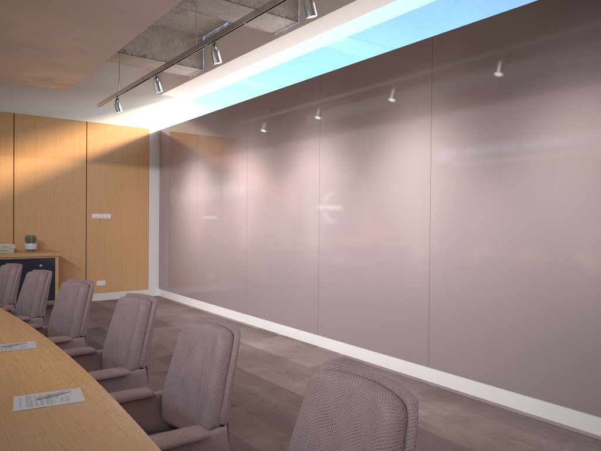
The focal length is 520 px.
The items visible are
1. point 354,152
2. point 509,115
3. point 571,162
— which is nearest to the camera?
point 571,162

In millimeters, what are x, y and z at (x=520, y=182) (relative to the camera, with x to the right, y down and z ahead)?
(1652, -320, 3911)

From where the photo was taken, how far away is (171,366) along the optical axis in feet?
7.95

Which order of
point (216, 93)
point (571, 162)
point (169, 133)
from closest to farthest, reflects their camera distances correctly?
point (571, 162), point (216, 93), point (169, 133)

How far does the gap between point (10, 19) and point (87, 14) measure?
72cm

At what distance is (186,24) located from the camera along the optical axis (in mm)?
7611

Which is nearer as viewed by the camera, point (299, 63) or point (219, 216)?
point (299, 63)

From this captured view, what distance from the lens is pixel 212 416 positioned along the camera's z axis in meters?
2.07

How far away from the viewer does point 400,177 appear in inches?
191

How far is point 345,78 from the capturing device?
5.48 m

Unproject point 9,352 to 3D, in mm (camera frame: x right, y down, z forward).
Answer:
(-1438, 627, 2569)

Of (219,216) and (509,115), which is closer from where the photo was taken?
(509,115)

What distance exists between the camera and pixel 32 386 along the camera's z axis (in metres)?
2.06

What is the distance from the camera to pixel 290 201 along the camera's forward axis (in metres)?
6.26

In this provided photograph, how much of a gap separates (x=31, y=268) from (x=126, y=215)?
6.41ft

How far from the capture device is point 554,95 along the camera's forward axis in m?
3.71

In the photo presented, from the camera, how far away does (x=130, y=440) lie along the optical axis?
157 cm

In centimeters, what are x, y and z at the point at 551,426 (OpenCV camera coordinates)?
(175, 140, 363)

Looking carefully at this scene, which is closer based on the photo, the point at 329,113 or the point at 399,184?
the point at 399,184

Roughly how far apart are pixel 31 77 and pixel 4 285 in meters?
2.64

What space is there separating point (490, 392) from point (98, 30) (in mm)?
4539

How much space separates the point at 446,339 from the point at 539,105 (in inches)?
79.5

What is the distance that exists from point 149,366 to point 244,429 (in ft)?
5.95
